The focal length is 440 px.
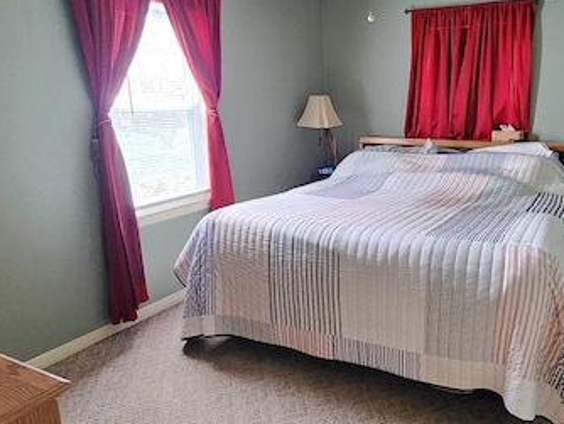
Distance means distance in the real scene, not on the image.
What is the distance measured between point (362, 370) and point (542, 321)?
3.17ft

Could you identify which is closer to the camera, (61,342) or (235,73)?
(61,342)

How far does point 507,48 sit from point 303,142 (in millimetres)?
1992

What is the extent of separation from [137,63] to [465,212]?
2.17m

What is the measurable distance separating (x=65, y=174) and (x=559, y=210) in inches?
105

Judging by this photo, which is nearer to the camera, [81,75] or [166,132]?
[81,75]

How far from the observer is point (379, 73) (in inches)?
158

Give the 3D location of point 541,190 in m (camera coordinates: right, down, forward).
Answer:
(1.63, -0.14, 2.51)

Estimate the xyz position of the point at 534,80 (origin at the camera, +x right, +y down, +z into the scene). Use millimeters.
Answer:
(2052, -1072, 3200)

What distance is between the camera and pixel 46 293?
2.58 m

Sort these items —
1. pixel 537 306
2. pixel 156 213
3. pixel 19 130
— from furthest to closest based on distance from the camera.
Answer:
pixel 156 213
pixel 19 130
pixel 537 306

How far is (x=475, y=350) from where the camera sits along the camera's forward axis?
1.67 m

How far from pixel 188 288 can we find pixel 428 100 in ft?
8.29

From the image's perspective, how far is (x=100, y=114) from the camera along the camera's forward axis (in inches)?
103

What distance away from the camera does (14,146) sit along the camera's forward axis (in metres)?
2.39

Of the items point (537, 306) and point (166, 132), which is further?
point (166, 132)

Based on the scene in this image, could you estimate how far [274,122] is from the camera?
3.87 meters

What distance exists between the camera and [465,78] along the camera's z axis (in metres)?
3.45

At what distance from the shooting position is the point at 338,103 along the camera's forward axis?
4331 mm

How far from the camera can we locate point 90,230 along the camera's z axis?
2.73m

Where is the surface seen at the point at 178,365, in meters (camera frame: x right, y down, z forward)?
(-0.49, 0.77, 2.47)

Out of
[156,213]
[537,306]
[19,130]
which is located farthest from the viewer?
[156,213]

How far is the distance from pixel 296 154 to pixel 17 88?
2264 mm
